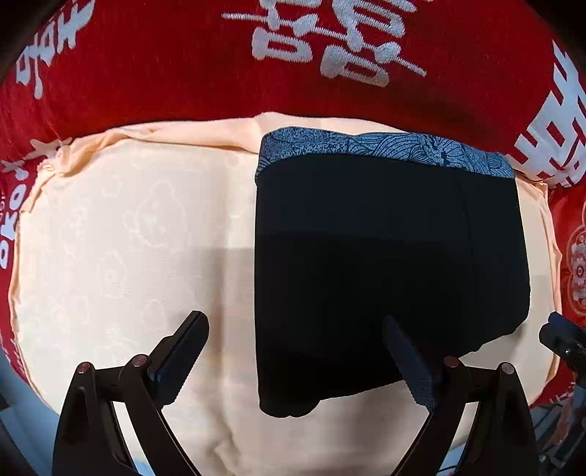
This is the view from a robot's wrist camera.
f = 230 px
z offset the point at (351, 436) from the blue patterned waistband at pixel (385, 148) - 1.0 inches
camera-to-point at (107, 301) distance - 7.0 inches
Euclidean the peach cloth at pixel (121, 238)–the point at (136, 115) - 6.1 inches
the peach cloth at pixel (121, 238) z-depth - 7.6 inches
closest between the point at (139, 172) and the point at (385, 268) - the point at (385, 268)
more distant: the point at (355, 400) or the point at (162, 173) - the point at (162, 173)
